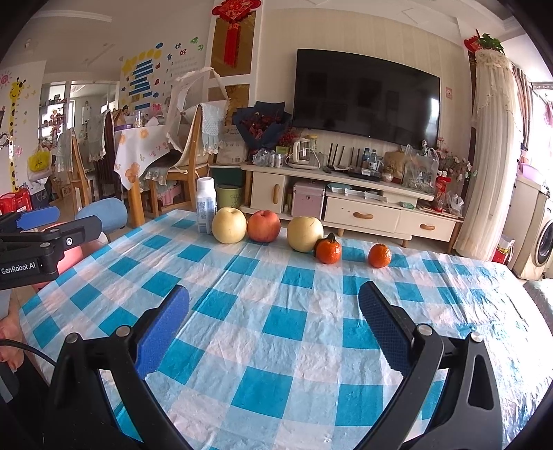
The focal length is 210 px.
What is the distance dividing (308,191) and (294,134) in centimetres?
52.5

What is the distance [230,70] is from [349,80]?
1023 mm

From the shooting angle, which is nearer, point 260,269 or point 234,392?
point 234,392

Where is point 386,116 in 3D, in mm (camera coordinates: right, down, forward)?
(876, -845, 1309)

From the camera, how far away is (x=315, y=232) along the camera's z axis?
1.412 feet

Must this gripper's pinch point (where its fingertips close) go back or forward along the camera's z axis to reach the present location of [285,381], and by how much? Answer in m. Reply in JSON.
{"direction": "forward", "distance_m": 0.064}

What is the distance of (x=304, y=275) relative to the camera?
383 mm

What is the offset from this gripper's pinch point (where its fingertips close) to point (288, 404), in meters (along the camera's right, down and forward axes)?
(0.015, 0.153, 0.036)

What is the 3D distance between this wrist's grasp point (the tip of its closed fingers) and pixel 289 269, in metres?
0.276

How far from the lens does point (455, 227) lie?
1224mm

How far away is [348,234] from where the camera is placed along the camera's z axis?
152.5 centimetres

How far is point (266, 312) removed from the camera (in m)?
0.296

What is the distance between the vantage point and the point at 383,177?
4.503 ft

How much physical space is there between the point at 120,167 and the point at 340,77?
1728mm

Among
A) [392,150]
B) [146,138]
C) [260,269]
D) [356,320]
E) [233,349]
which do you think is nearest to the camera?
[233,349]

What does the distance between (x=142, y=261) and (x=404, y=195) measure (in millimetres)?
1554

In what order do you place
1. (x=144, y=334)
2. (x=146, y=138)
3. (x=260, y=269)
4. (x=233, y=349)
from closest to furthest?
1. (x=144, y=334)
2. (x=233, y=349)
3. (x=260, y=269)
4. (x=146, y=138)

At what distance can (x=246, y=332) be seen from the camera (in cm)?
25.9

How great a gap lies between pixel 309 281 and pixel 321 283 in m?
0.022

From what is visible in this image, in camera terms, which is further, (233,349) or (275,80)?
(275,80)

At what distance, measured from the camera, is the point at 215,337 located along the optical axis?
0.245 m

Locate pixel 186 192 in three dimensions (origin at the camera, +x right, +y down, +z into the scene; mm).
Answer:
(-876, -338, 2008)

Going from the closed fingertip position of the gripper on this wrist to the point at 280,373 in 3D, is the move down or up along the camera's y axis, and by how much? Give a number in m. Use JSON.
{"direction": "down", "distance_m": 0.135}

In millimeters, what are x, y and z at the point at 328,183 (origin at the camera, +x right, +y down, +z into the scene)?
(407, -316, 1513)

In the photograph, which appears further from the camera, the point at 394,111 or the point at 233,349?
the point at 394,111

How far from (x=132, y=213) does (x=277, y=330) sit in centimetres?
154.3

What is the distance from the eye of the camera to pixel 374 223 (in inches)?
54.64
